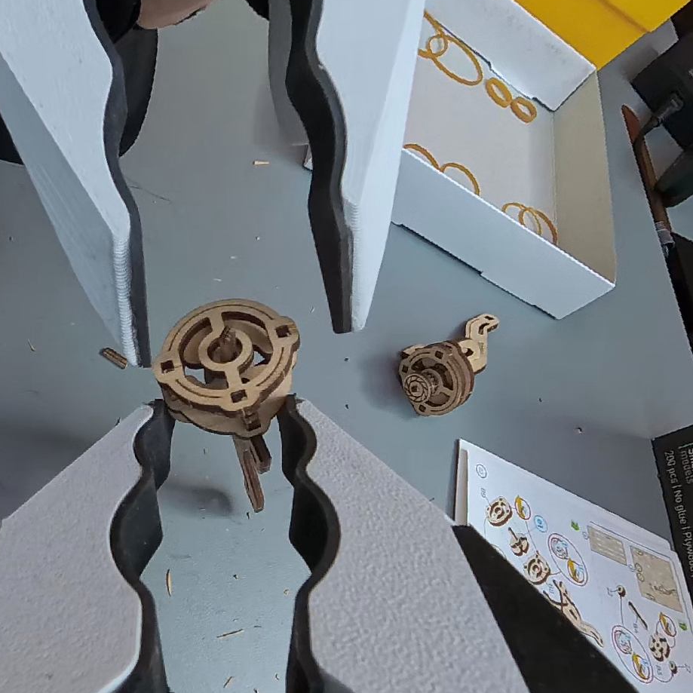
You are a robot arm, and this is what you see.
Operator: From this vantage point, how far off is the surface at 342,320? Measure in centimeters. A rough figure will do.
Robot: 13
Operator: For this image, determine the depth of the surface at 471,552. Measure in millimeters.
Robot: 90
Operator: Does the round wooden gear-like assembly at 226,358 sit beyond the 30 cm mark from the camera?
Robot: no
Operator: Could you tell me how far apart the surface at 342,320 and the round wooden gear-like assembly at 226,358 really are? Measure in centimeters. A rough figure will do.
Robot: 3
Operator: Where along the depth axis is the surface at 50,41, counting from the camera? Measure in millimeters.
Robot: 103
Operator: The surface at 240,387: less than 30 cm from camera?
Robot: yes
